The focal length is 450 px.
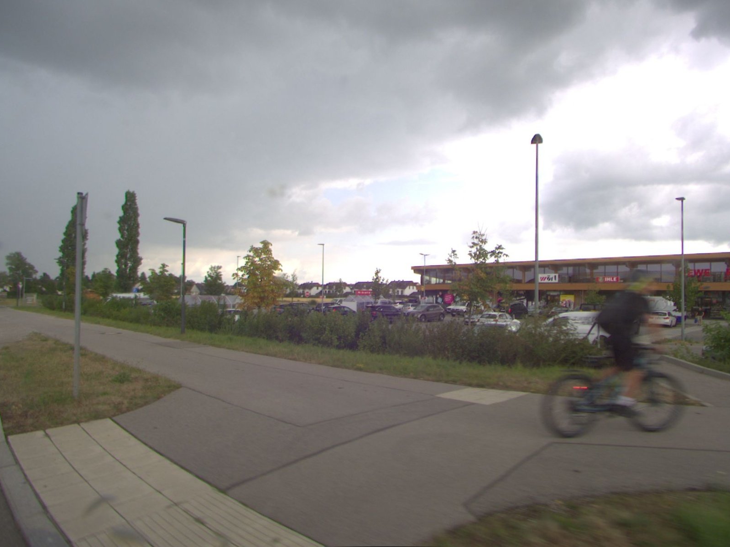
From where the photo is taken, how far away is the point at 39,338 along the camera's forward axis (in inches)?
581

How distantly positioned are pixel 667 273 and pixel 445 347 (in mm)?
64333

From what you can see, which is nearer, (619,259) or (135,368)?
(135,368)

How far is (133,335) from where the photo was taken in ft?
54.8

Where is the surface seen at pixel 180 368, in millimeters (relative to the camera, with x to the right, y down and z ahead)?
(-3468, 1730, 8566)

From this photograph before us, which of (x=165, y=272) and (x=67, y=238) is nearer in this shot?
(x=165, y=272)

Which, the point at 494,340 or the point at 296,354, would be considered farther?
the point at 494,340

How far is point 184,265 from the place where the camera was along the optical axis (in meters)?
16.2

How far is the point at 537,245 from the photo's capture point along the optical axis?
53.5 ft

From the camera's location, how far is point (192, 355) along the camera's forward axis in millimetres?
10744

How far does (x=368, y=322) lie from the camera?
16291mm

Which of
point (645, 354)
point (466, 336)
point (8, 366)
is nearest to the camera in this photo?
point (645, 354)

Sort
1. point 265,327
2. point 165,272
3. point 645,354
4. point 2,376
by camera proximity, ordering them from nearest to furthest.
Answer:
point 645,354
point 2,376
point 265,327
point 165,272

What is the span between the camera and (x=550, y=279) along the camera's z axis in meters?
65.4

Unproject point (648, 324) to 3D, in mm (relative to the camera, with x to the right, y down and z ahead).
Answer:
(2630, 457, 4035)

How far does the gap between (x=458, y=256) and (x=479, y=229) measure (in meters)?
1.43

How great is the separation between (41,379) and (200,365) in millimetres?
2624

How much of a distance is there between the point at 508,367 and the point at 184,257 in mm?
11703

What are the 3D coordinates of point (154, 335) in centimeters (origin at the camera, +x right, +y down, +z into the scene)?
(-769, 219, 1672)

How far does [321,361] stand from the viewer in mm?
9668

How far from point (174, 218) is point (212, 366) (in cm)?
879

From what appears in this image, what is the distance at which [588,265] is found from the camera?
67959 mm

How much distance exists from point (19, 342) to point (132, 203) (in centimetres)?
6632
